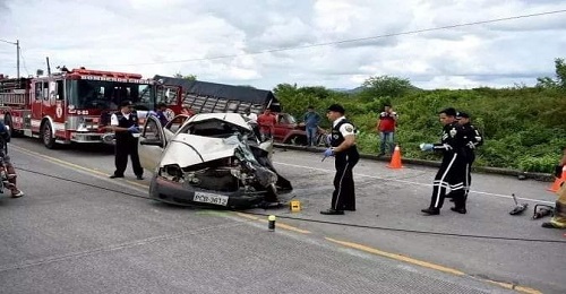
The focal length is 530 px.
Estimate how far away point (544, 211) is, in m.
7.844
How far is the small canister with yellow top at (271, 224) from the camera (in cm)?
655.9
